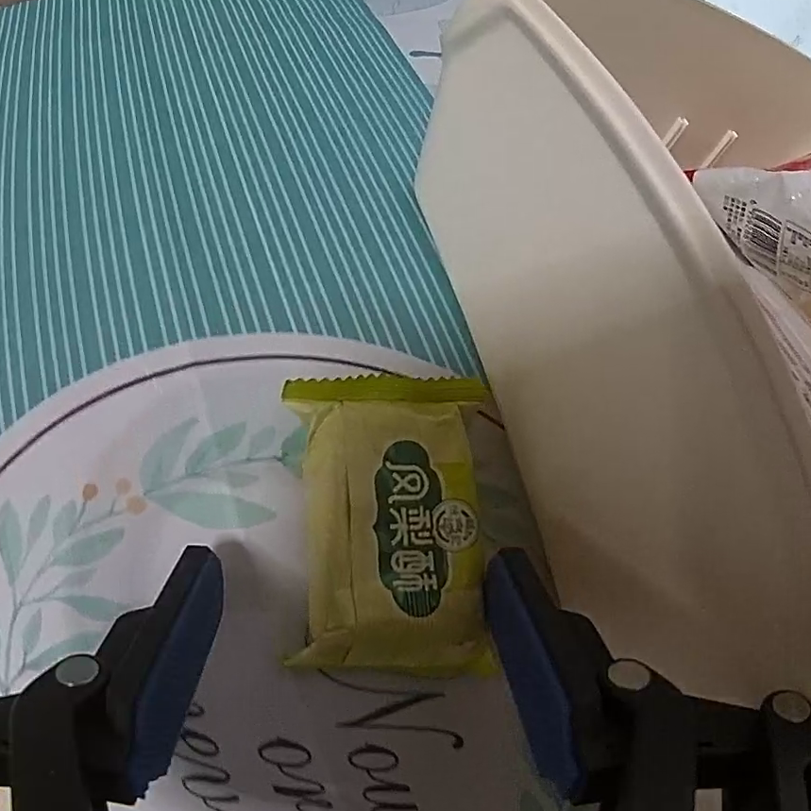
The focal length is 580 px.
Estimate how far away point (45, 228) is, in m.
0.148
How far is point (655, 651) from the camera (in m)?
0.098
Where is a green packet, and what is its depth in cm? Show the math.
Pixel: (391, 488)
Endpoints: (309, 526), (479, 524)
Apparent size = √((479 − 309)² + (526 − 524)²) = 170 px
Actual size ≈ 3.6 cm
Depth = focal length × actual size / apparent size = 580 × 3.6 / 170 = 12.3 cm
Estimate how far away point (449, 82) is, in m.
0.129
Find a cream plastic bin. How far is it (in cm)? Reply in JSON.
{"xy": [669, 458], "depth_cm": 8.9}
